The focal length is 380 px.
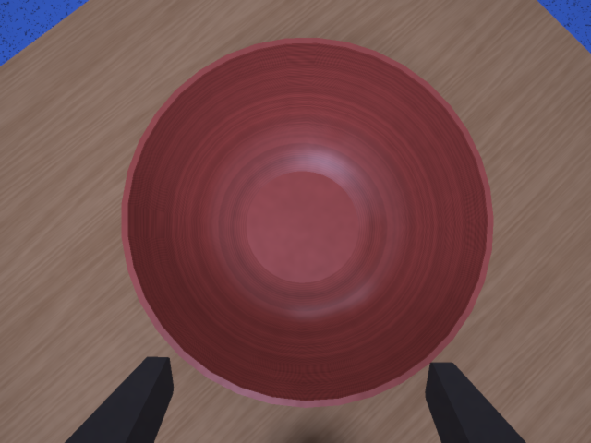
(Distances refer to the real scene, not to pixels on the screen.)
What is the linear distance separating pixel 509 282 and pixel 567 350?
5.7cm

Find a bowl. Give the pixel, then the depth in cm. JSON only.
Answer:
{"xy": [307, 222], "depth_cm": 24.7}

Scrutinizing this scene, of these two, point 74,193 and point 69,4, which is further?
point 69,4

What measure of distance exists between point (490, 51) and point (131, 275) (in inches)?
10.97

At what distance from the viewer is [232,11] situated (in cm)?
26.7

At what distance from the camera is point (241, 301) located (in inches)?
8.93

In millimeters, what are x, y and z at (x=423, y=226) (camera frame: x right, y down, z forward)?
(76, 3, 226)

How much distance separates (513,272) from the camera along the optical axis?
0.253 meters

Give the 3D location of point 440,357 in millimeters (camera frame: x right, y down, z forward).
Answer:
(93, 88, 244)

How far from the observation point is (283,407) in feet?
0.774

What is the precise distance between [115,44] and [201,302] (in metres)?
0.188

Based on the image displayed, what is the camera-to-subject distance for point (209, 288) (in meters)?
0.219

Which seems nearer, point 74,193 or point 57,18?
point 74,193

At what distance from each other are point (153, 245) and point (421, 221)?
153 millimetres

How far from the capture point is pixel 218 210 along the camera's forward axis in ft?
0.780

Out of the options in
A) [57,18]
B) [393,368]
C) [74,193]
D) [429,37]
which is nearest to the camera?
[393,368]

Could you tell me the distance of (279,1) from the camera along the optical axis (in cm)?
26.9

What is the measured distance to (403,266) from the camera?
9.00 inches
